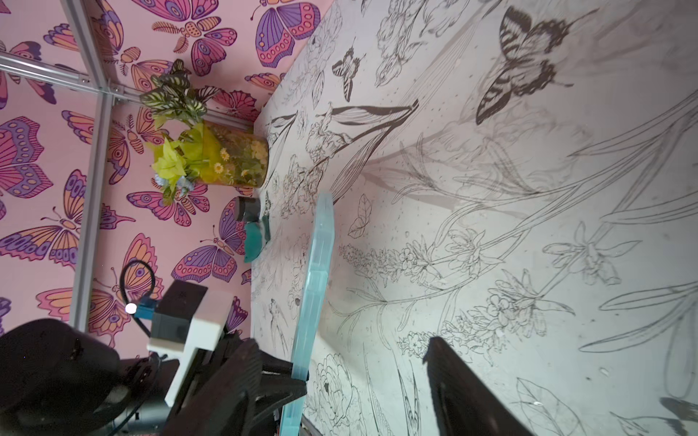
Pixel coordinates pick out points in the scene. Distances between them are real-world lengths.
distance from the point at (633, 113) to the point at (138, 376) is roughly 41cm
Of the two, the point at (79, 105) and the point at (633, 113), the one nearest the camera is the point at (633, 113).
The z-distance from the camera to the point at (413, 375) is 27cm.
The real-world distance between the point at (79, 105) and the point at (413, 375) is approximately 99cm.
The point at (403, 172) lies at roughly 30cm from the camera.
